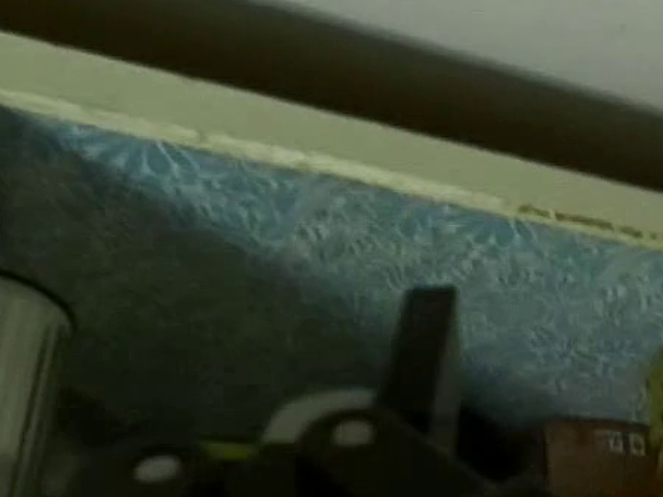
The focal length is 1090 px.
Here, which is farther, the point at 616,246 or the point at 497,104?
the point at 497,104

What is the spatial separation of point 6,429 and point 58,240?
6.1cm

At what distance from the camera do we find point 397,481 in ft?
0.36

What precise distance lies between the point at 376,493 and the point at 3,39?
24.4 centimetres

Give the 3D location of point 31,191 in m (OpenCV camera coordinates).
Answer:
(-0.087, -0.017, 0.348)

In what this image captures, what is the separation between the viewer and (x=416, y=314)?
0.478ft

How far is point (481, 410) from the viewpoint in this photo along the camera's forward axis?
47.0 cm

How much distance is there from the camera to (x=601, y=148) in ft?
1.53

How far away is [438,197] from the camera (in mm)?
342

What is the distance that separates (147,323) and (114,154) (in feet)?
0.32

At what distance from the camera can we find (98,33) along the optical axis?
16.87 inches

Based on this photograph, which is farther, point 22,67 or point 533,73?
point 533,73

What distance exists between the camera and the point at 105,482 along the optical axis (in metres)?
0.11

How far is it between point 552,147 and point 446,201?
5.53 inches

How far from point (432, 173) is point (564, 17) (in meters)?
0.11

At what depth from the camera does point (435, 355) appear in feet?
0.44

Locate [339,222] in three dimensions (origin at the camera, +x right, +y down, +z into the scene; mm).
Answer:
(3, -8, 356)

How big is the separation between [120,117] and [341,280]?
0.332ft

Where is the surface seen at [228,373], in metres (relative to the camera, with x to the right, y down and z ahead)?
(-0.039, 0.049, 0.445)

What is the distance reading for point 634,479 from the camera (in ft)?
1.52
